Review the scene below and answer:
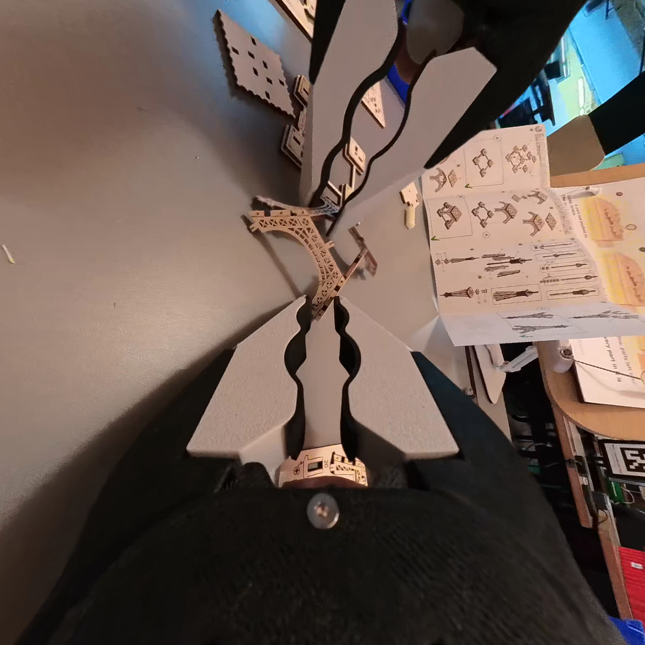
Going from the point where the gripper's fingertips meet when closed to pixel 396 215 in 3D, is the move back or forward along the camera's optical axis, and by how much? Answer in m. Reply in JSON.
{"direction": "forward", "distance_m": 0.142}

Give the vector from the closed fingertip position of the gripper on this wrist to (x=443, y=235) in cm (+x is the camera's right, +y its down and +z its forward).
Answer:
(15.6, -9.7, 19.5)

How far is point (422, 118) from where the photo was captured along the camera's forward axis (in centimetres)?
12.1

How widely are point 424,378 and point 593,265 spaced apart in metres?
0.35

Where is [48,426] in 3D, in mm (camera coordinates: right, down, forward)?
(-77, 29, 77)

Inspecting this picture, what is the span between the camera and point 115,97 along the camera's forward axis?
0.11m

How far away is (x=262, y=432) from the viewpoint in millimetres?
67

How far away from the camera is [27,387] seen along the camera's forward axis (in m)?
0.07

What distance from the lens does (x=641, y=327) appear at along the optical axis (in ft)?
0.73

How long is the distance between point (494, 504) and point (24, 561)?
4.47 inches

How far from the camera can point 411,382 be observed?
8.2 cm

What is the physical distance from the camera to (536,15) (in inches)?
3.83

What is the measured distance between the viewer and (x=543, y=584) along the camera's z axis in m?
0.04

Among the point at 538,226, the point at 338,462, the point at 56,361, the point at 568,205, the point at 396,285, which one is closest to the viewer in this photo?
the point at 56,361

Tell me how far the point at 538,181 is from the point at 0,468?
0.52m

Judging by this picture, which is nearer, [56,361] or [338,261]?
[56,361]

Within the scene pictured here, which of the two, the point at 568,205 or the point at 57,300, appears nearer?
the point at 57,300

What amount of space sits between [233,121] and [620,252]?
1.411 feet

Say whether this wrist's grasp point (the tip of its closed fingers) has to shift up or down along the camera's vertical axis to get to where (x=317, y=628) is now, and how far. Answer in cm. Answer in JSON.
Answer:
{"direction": "down", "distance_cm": 5.7}

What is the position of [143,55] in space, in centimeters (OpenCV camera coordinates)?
(-7.9, -11.8, 12.0)

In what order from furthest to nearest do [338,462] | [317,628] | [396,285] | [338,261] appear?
[396,285] > [338,261] > [338,462] > [317,628]

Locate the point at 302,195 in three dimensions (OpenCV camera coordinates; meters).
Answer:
(-0.012, -0.075, 0.160)

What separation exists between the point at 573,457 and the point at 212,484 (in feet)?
5.33

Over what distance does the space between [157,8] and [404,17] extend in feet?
0.73

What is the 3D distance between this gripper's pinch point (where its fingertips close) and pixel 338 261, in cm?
5.4

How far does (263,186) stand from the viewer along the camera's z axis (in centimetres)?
15.7

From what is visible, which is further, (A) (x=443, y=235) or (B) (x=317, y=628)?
(A) (x=443, y=235)
